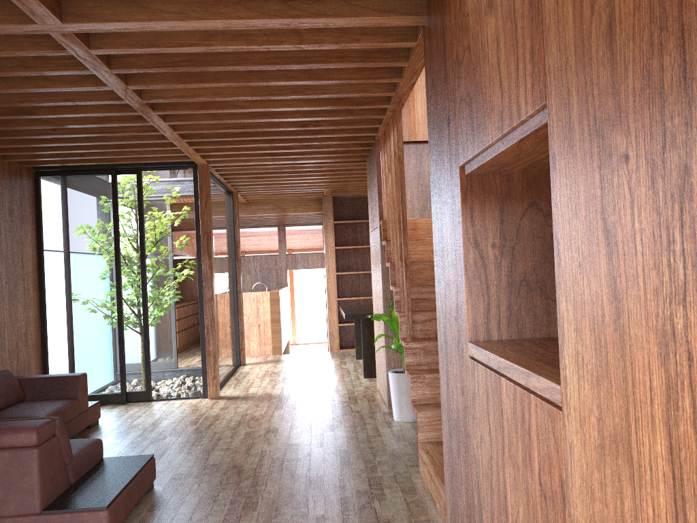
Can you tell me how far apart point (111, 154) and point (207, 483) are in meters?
3.17

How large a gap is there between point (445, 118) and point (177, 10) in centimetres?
124

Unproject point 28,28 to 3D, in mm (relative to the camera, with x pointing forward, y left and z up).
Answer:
(2588, 1413, 1012)

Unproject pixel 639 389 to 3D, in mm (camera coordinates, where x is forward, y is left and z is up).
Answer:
(1019, -475, -211)

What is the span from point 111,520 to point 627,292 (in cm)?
257

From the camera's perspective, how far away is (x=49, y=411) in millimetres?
4224

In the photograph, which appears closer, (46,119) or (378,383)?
(46,119)

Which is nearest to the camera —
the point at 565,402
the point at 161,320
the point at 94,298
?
the point at 565,402

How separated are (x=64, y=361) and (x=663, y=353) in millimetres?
5953

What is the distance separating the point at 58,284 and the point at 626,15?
590cm

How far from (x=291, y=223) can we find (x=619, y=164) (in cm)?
1033

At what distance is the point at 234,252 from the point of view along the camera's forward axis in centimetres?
793

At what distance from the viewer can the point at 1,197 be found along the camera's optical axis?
5.19m

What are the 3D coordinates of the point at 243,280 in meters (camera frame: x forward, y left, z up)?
(11.29, 2.15, -0.29)

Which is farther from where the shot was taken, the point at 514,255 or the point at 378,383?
the point at 378,383

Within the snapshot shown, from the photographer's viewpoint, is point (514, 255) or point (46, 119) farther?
point (46, 119)

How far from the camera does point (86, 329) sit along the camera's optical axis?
584 cm

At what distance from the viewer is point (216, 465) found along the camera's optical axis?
3820 millimetres

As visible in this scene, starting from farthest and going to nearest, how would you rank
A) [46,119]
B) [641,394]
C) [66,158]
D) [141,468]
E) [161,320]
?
[161,320] → [66,158] → [46,119] → [141,468] → [641,394]

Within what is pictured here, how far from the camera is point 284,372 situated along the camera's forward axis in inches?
287

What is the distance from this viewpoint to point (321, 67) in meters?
3.25

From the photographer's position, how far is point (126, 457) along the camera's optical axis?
344cm

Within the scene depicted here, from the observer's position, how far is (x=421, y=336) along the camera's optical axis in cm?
413
